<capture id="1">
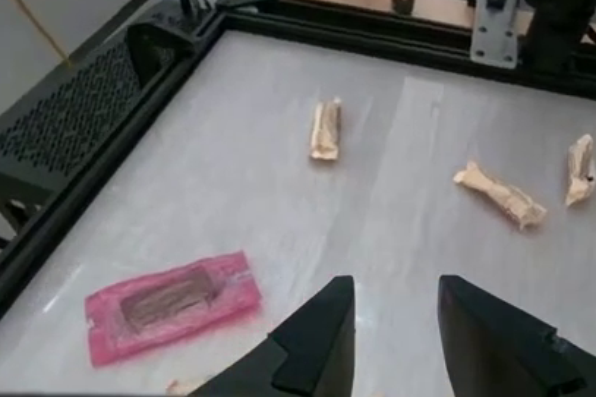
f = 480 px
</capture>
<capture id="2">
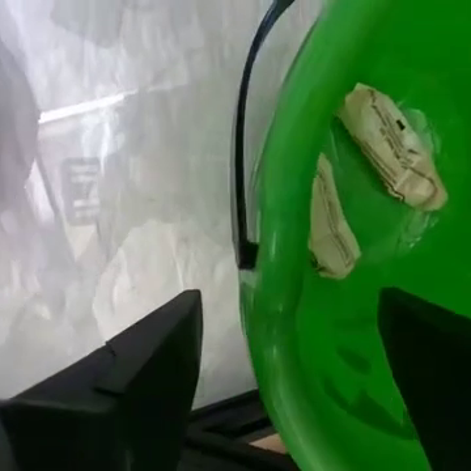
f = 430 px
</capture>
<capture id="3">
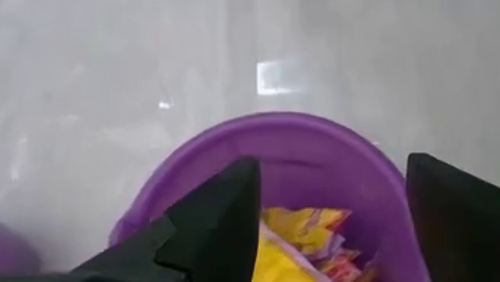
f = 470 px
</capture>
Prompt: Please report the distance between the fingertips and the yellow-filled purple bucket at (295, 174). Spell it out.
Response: two hundred six millimetres

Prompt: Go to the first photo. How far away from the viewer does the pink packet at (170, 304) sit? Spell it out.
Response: three hundred twenty-one millimetres

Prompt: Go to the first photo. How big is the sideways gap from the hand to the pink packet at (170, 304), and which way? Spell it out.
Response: one hundred thirty-five millimetres left

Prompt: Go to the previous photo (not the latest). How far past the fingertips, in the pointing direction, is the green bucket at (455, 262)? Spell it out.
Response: eighty-five millimetres

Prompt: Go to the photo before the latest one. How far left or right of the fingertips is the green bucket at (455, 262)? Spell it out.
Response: eighty-six millimetres right

